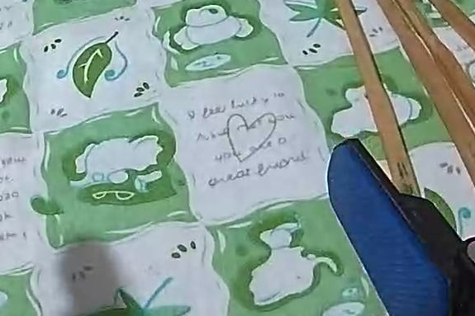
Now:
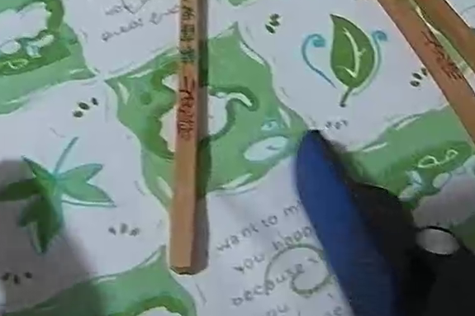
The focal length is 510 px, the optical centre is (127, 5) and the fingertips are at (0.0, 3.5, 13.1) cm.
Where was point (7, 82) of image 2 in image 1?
[112, 211]
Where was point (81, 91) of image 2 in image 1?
[182, 233]
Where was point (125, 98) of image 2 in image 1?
[222, 247]
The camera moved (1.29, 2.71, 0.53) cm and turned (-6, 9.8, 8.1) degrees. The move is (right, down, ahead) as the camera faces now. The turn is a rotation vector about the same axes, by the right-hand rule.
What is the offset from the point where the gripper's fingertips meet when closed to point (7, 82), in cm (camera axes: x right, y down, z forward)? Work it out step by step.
Match in image 1: (112, 211)
Lens distortion: too large to triangulate
Depth ≈ 14.6 cm
Right of the camera = (x - centre x) * depth / focal length = (7 - 127) * 14.6 / 510 = -3.4 cm
Down from the camera = (y - centre y) * depth / focal length = (82 - 5) * 14.6 / 510 = 2.2 cm
From the fingertips = (right, down, depth) - fingertips = (-3.4, 2.2, 14.6) - (0.0, 3.5, 13.1) = (-3.4, -1.3, 1.5) cm
Would closing now pinch that exact spot? no
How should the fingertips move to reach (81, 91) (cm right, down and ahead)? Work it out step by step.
Match in image 1: (182, 233)
Lens distortion: too large to triangulate
Depth ≈ 14.2 cm
Right of the camera = (x - centre x) * depth / focal length = (81 - 127) * 14.2 / 510 = -1.3 cm
Down from the camera = (y - centre y) * depth / focal length = (91 - 5) * 14.2 / 510 = 2.4 cm
From the fingertips = (right, down, depth) - fingertips = (-1.3, 2.4, 14.2) - (0.0, 3.5, 13.1) = (-1.3, -1.1, 1.1) cm
Would closing now pinch that exact spot? maybe
